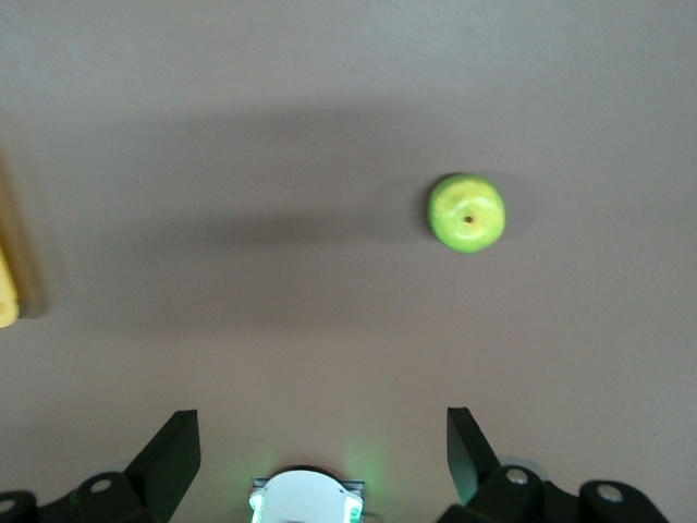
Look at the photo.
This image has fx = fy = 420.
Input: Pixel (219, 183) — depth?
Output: 487 mm
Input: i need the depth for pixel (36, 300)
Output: 573 mm
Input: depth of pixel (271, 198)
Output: 492 mm
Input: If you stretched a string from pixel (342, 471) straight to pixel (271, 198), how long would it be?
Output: 461 mm
